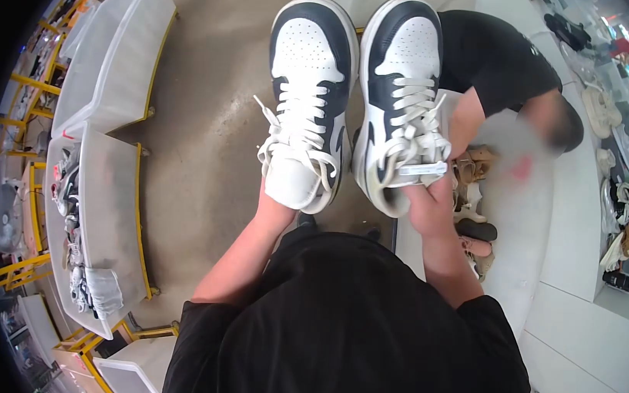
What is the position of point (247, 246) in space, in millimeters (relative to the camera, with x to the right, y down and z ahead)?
(-106, 75, 354)

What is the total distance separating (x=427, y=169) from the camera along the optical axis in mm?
232

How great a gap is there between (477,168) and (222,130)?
5.777 ft

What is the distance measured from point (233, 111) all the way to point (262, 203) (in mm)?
1492

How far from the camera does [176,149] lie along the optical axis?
169.2 cm

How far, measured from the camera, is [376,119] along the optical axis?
0.764 ft

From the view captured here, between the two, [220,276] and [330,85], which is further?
[220,276]

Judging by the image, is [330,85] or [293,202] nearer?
[330,85]

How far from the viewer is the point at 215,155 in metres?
1.594

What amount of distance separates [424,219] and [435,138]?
0.339ft

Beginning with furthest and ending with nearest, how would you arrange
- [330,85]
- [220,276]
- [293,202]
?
1. [220,276]
2. [293,202]
3. [330,85]

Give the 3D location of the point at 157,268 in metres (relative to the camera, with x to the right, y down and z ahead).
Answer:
(-1.404, 0.585, 1.666)

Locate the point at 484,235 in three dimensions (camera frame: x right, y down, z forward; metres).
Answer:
(1.080, 0.235, 1.203)

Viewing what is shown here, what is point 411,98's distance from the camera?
7.97 inches

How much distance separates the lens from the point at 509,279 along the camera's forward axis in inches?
40.06

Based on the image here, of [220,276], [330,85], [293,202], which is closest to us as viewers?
[330,85]

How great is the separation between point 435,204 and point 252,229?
264 millimetres

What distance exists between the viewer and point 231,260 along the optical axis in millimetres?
370

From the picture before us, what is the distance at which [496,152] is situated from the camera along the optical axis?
3.556ft

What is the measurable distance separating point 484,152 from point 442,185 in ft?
4.438

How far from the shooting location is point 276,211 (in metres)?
0.330

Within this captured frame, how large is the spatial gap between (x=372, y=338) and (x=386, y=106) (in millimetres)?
247
